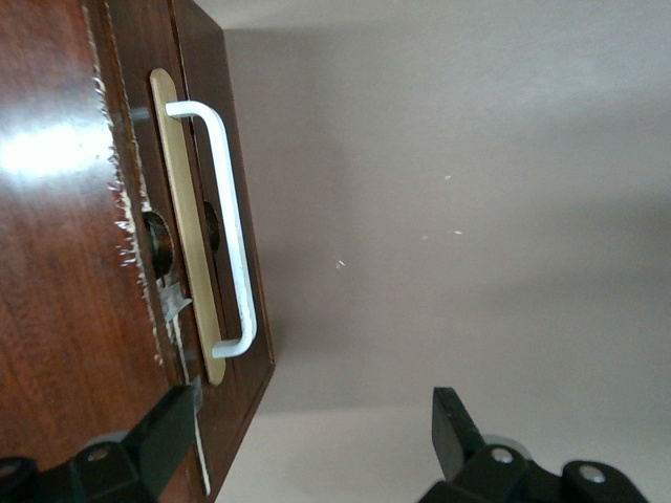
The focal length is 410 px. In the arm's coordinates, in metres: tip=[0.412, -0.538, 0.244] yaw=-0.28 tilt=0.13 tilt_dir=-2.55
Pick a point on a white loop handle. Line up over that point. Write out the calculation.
White loop handle: at (178, 109)
Where the gripper would land: (348, 271)
Gap right in the picture ≈ -0.093 m
Gap up in the picture ≈ 0.136 m
Picture right, in the arm's axes = (cos(yaw), sin(yaw)) = (cos(-0.28), sin(-0.28)) = (0.961, -0.276)
Picture up, in the arm's axes = (-sin(yaw), cos(yaw)) = (0.276, 0.961)
Move = gap right × picture right + gap up × picture up = -0.093 × (0.961, -0.276) + 0.136 × (0.276, 0.961) = (-0.052, 0.156) m
New position = tip + move = (0.412, -0.538) + (-0.052, 0.156) = (0.360, -0.382) m
Distance to move = √((-0.052)² + 0.156²) = 0.164 m
Already lined up (within 0.02 m)? 0.164 ≥ 0.02, so no
